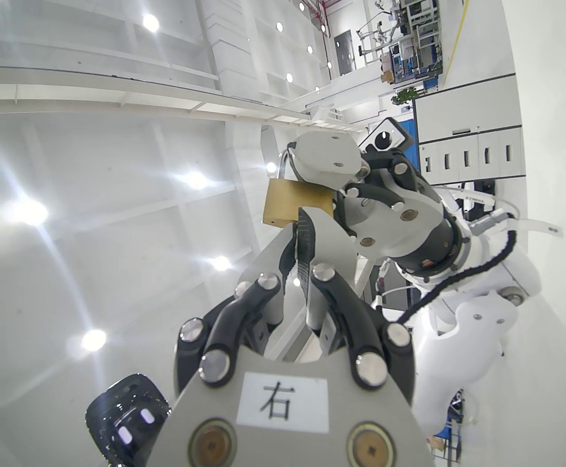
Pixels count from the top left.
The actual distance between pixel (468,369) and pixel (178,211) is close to 342.1 cm.
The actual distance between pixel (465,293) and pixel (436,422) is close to 26.6 cm.
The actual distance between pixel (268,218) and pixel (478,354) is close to 35.9 cm.
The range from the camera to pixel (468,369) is 28.6 cm.
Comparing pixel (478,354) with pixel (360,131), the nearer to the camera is pixel (478,354).
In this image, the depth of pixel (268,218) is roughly 15.9 cm.
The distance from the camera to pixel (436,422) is 33.4 cm.
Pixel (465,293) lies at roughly 27.0 cm from the camera.
